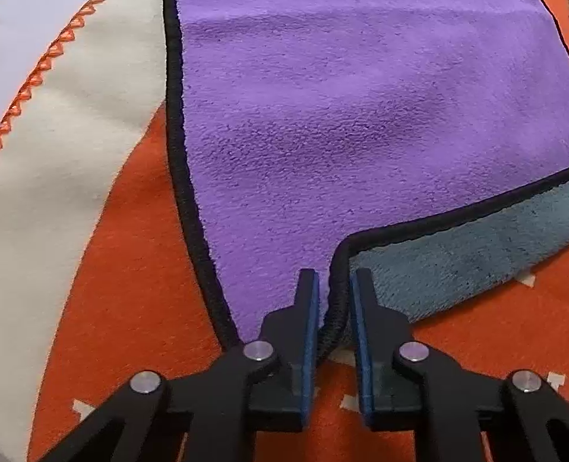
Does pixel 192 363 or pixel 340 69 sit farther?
pixel 340 69

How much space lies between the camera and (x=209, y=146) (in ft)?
0.480

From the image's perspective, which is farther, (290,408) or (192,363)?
(192,363)

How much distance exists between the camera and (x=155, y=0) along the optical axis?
0.160m

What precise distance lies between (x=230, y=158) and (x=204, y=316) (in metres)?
0.065

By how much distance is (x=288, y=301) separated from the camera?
5.65 inches

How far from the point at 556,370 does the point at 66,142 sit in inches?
11.31

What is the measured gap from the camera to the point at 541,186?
16.1 cm

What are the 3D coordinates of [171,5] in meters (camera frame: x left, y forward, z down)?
(0.062, 0.156, -0.112)

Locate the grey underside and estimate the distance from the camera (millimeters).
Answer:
(473, 255), 151 millimeters

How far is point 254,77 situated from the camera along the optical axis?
0.507 feet

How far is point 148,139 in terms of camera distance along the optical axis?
15.0cm

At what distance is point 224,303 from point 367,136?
95 millimetres

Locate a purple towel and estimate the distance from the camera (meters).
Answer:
(360, 71), 0.163 meters

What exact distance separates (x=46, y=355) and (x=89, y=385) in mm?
24

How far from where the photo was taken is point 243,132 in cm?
14.9

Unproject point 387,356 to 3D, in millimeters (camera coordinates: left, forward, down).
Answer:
(-23, 80, 30)

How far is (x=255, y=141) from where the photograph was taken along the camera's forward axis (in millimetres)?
149

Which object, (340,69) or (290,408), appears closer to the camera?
(290,408)
